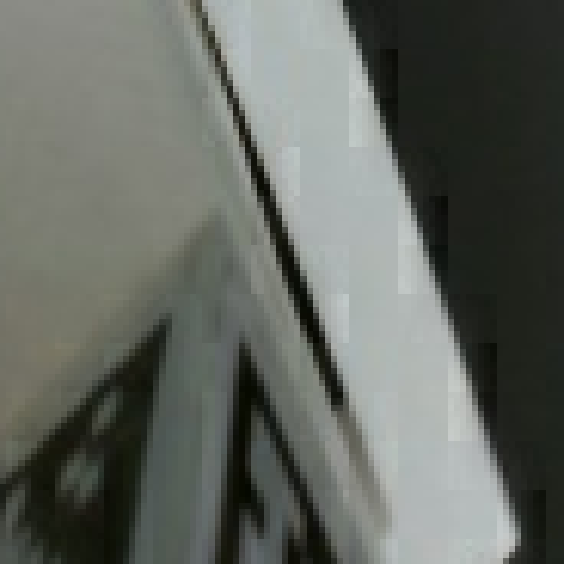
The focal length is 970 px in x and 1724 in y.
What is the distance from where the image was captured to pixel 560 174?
0.722 feet

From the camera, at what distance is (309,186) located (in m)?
0.176

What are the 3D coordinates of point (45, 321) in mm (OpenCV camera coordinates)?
(-24, 2, 99)

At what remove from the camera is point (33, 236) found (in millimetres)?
97

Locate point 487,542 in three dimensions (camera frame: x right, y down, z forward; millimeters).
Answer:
(41, 29, 200)

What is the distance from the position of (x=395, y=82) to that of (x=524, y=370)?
54 millimetres

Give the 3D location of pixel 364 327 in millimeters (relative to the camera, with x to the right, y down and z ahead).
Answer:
(16, 5, 186)

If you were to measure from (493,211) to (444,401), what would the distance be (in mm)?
37

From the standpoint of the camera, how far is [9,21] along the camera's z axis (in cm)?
9.1

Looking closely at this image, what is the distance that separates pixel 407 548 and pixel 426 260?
34mm

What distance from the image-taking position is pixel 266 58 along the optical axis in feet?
0.547

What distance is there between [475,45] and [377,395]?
0.050 meters

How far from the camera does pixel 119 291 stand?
100mm

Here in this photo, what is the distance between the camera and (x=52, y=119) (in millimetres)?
94

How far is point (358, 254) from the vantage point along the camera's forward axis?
18.1cm

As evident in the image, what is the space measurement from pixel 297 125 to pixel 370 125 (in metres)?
0.014

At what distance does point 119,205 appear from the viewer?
0.098m
